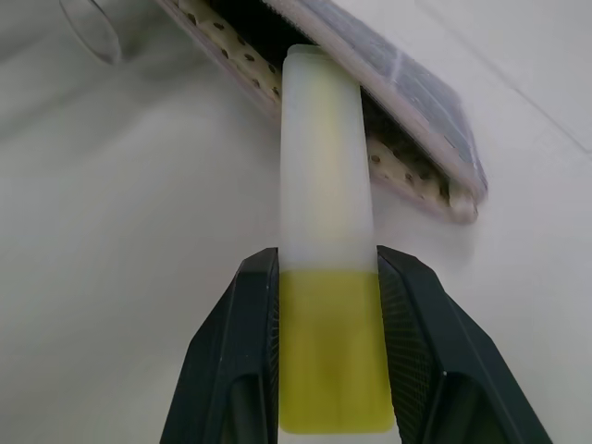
1. Quick one: depth of the highlighter near x=326, y=212? Use m. Reply in plain English.
It's roughly 0.091 m from the lens.
2. Under 0.1 m from the camera, point x=14, y=58? Answer yes or no.
no
3. So is point x=419, y=314 further from the camera than 0.027 m, would you say? Answer yes or no.
yes
4. Give an estimate of the distance between the highlighter near x=326, y=212 and point x=14, y=58. Use m. Reply in plain English.
About 0.169 m.
5. From this vantage point, how far off is point x=46, y=123? Use m. Reply in plain English.
It's roughly 0.157 m from the lens.
6. Does point x=325, y=148 fall at a range of less than 0.06 m from the camera? Answer yes or no.
no
